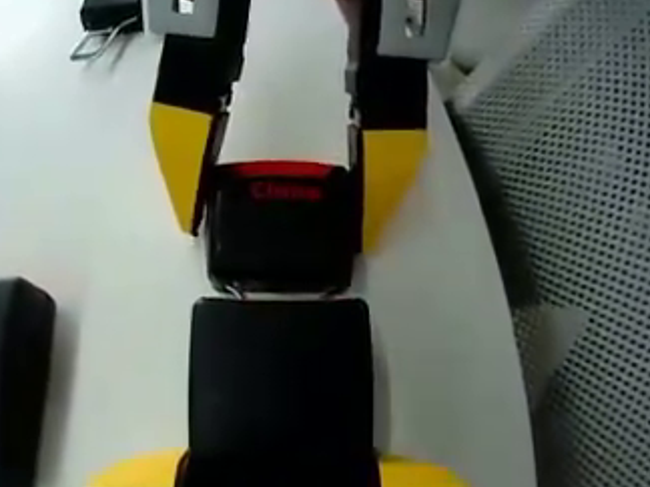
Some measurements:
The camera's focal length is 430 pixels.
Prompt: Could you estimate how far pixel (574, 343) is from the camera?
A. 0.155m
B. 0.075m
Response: A. 0.155m

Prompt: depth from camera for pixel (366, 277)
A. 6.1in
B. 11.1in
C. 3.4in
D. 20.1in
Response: A. 6.1in

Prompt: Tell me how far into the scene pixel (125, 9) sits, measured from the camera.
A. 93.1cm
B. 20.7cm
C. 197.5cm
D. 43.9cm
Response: B. 20.7cm

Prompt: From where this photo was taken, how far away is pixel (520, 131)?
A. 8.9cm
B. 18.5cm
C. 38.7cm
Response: B. 18.5cm

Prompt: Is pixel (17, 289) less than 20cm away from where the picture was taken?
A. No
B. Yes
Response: B. Yes

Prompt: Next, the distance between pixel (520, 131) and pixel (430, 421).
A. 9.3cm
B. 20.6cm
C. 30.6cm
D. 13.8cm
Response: D. 13.8cm

